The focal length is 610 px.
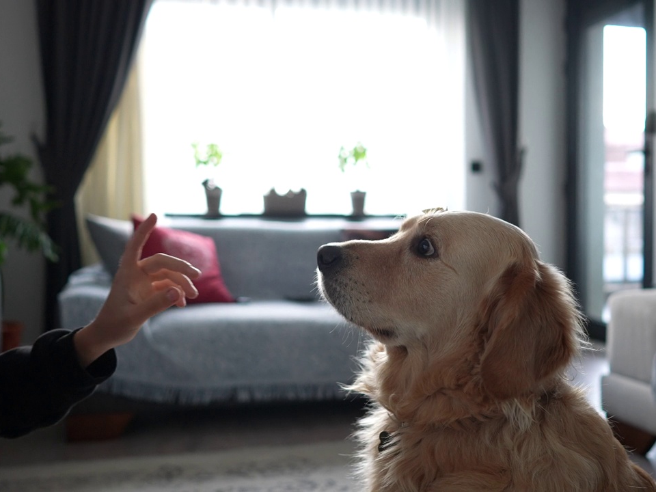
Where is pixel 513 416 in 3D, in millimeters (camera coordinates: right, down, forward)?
(281, 259, 951)

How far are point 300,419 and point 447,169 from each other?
8.95ft

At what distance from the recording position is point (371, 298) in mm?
1094

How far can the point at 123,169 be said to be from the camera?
409 cm

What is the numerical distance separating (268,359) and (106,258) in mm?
1018

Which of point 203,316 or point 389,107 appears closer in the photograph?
point 203,316

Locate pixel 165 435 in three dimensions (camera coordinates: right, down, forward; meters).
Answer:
(-0.66, 0.78, 2.47)

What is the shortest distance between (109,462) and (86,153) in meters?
2.39

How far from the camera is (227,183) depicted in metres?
4.32

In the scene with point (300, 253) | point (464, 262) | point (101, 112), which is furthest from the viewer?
point (101, 112)

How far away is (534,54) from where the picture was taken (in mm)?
4977

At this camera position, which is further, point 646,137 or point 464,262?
point 646,137

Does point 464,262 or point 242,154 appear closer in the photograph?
point 464,262

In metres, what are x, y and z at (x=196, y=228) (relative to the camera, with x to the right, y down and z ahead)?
(-0.71, -0.09, 3.26)

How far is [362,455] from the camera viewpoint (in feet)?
3.70

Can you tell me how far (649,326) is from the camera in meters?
2.21

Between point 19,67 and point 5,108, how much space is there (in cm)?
28

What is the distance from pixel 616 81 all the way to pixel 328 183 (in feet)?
6.88

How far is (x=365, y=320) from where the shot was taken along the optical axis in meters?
1.10

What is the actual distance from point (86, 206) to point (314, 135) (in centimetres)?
168

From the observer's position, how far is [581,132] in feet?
15.6

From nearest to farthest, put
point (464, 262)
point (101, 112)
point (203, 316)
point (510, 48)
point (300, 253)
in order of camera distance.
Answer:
point (464, 262)
point (203, 316)
point (300, 253)
point (101, 112)
point (510, 48)

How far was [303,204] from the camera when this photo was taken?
3820 mm
